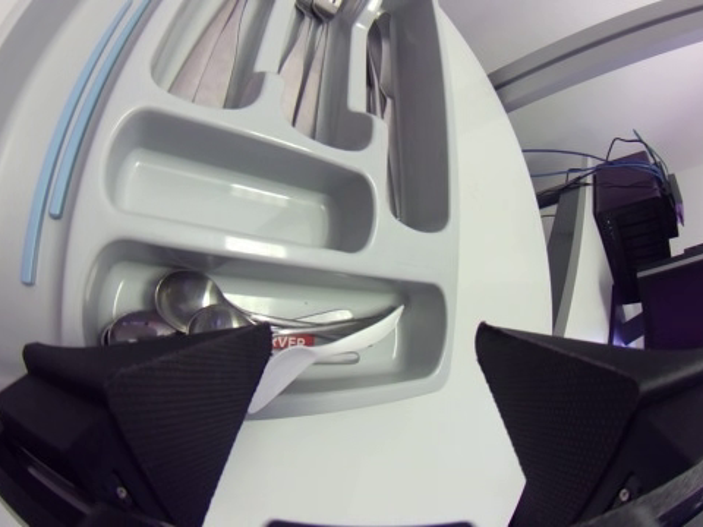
Work out how much farther the spot at pixel (195, 110) lies from the camera than the spot at pixel (497, 340) does.
A. 43 mm
B. 30 mm
Answer: B
How far is the spot at pixel (195, 110) located from the spot at pixel (497, 340)?
A. 79 mm
B. 136 mm
C. 236 mm
Answer: B
Checking: how far is the spot at pixel (481, 499) from my camera right now?
A. 248 mm
B. 538 mm
Answer: A
What's the depth of the spot at pixel (566, 352) in this frame?
A. 56 mm
B. 34 mm
Answer: A
So how far away from us is the spot at pixel (199, 265) in this picture?
A. 411 mm
B. 133 mm
C. 234 mm
D. 721 mm
Answer: B
